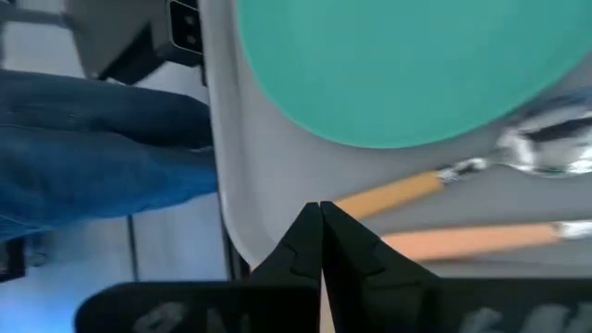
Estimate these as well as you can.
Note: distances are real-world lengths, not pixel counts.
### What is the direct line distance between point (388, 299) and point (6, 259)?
Approx. 115.7 inches.

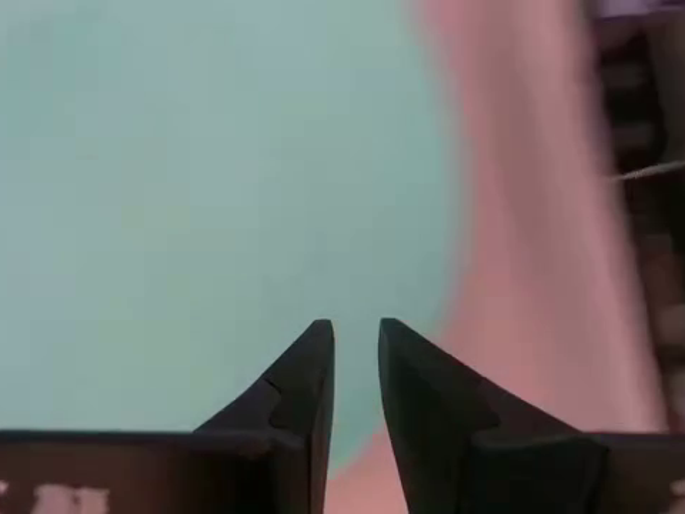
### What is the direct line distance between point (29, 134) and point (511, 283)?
Approx. 8.4 inches.

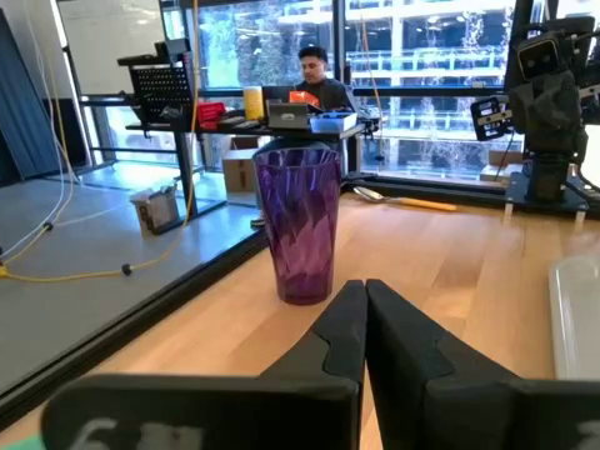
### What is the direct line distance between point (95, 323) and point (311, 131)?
Approx. 55.7 inches.

